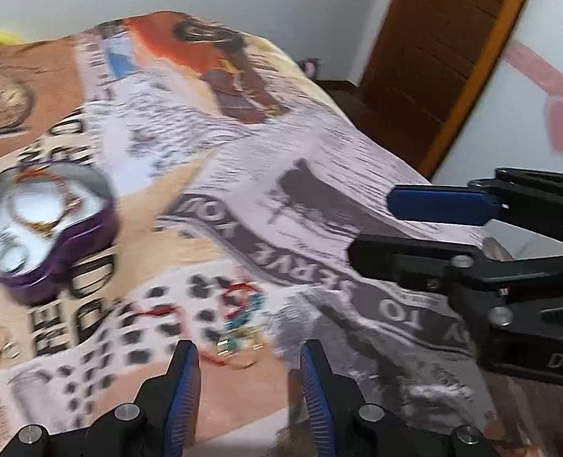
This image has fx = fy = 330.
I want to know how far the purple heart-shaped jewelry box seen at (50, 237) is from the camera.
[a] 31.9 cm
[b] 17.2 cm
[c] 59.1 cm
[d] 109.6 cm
[b]
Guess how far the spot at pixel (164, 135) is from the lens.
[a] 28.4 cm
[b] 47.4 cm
[a]
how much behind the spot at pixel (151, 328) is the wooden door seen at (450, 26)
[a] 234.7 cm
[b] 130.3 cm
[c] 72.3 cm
[b]
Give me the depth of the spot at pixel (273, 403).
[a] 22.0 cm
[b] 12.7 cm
[b]
